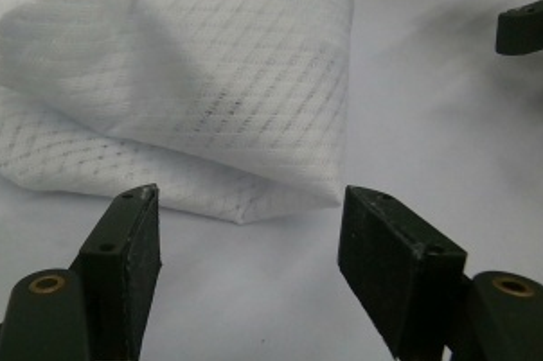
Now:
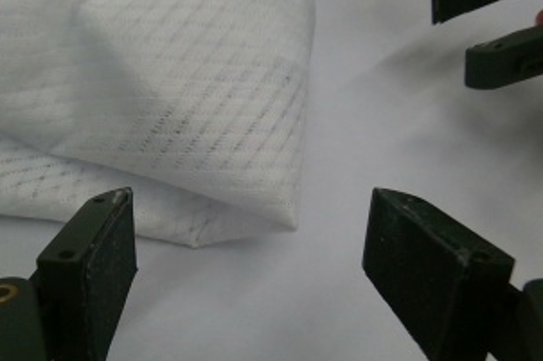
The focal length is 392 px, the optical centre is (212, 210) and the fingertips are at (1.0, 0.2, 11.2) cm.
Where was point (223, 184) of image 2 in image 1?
[273, 162]
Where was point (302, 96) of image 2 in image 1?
[345, 79]
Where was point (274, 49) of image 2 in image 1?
[319, 34]
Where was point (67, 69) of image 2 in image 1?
[125, 54]
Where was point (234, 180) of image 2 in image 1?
[284, 158]
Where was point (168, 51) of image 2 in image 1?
[222, 36]
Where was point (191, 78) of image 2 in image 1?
[243, 62]
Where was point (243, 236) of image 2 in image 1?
[288, 212]
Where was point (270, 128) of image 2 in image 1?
[317, 109]
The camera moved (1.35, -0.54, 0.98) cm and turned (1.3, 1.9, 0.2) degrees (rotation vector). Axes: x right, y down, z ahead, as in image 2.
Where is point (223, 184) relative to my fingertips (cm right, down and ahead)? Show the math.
In image 1: (273, 162)
Lens distortion: small
Without the rotation = (273, 162) rotated by (-1.3, -1.9, -0.2) degrees = (259, 171)
Shift in x = 259 - 223 = 36 px
Pixels from centre = 259 - 212 = 47 px
Depth = (focal length * move right - pixels from centre * move ahead) / shift = (392 * 1.35 - 47 * 0.98) / 36 = (529.2 - 46.06) / 36 = 483.14 / 36 = 13.4 cm
Right of the camera = (x - centre x) * depth / focal length = (223 - 212) * 13.4 / 392 = 0.4 cm
Down from the camera = (y - centre y) * depth / focal length = (184 - 210) * 13.4 / 392 = -0.9 cm
Offset = (right, down, depth) - fingertips = (0.4, -0.9, 13.4) - (1.0, 0.2, 11.2) = (-0.6, -1.1, 2.2) cm
Between the fingers? no
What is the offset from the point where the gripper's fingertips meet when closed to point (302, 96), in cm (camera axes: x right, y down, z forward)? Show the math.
In image 1: (345, 79)
Lens distortion: small
Without the rotation = (345, 79) rotated by (-1.3, -1.9, -0.2) degrees = (329, 90)
Shift in x = 329 - 302 = 27 px
Pixels from centre = 329 - 212 = 117 px
Depth = (focal length * move right - pixels from centre * move ahead) / shift = (392 * 1.35 - 117 * 0.98) / 27 = (529.2 - 114.66) / 27 = 414.54 / 27 = 15.4 cm
Right of the camera = (x - centre x) * depth / focal length = (302 - 212) * 15.4 / 392 = 3.5 cm
Down from the camera = (y - centre y) * depth / focal length = (96 - 210) * 15.4 / 392 = -4.5 cm
Offset = (right, down, depth) - fingertips = (3.5, -4.5, 15.4) - (1.0, 0.2, 11.2) = (2.5, -4.7, 4.2) cm
Between the fingers? no
